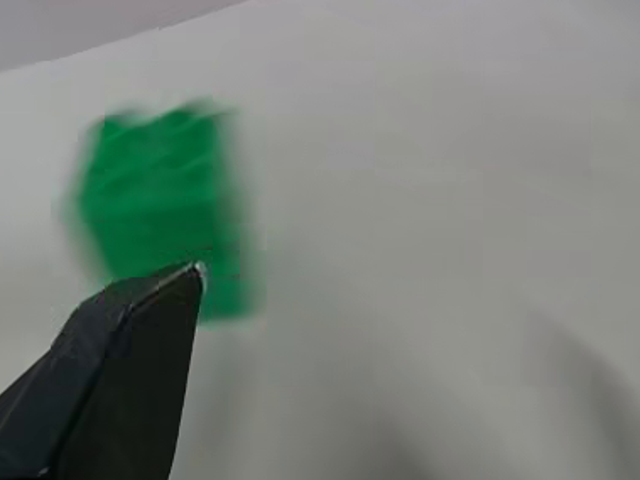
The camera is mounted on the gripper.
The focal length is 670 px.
### Which one is closer up, the spot at pixel [254, 379] or the spot at pixel [0, 428]?
spot at pixel [0, 428]

### How far away does the spot at pixel [144, 166] sit from the point where this was shot? In cm, please. Just the number.
14.9

### Need depth of the spot at pixel [232, 230] from the camera. In cm, please. Just the number.
14.7

### what is distance of the spot at pixel [328, 416] to the camera
In cm, please. Just the number.
13.0

### Depth of the spot at pixel [85, 335] from the viewer? In cm, please. Just the number.
7.5

### How far back from the lens is the spot at pixel [149, 158]? In cm, please. Just the number.
15.1

